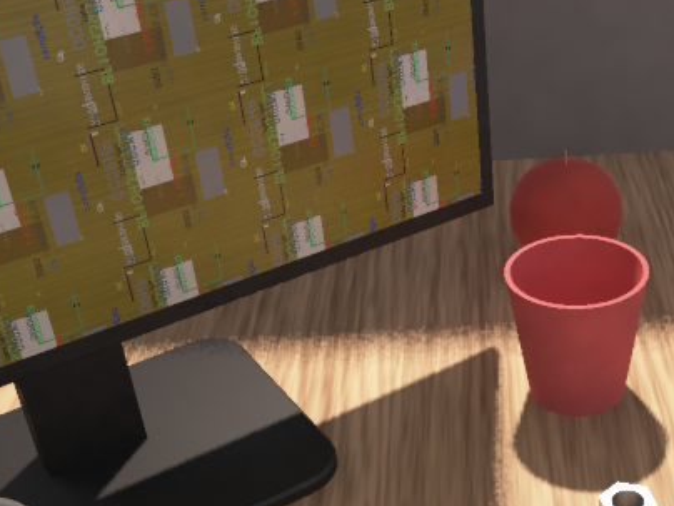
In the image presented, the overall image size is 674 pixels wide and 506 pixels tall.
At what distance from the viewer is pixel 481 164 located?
671 mm

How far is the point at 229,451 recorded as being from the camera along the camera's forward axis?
2.047 ft

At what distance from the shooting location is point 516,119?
35.94 inches

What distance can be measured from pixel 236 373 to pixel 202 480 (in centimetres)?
9.7

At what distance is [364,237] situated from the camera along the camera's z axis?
0.650m

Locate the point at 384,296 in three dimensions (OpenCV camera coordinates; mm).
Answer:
(32, 30, 766)

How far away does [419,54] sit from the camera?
619 millimetres

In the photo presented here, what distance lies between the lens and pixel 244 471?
0.607 meters

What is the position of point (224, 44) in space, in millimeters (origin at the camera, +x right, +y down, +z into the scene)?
(-54, -102, 563)

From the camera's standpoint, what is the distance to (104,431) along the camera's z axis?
0.629m

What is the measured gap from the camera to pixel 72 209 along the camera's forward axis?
560mm
